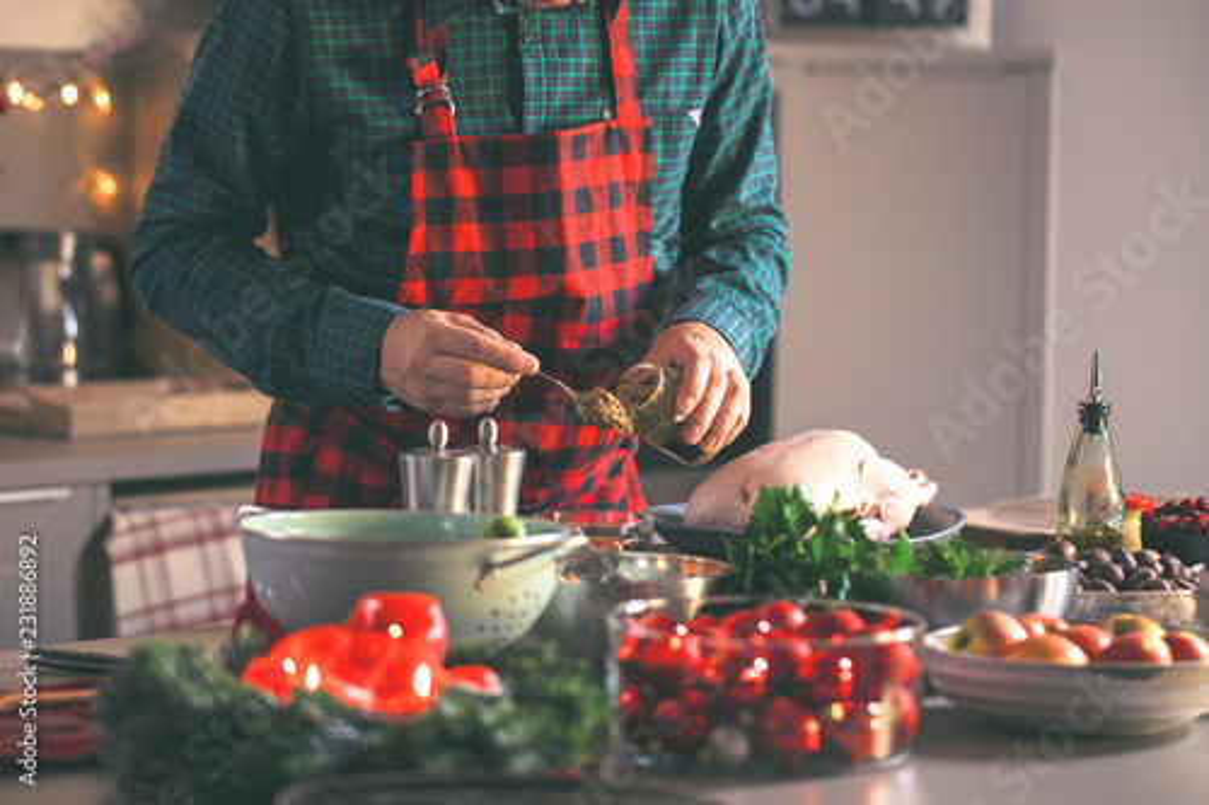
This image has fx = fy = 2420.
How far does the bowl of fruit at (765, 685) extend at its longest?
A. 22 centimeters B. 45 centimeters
A
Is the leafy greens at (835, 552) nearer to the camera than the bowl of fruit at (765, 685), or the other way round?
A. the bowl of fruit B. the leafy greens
A
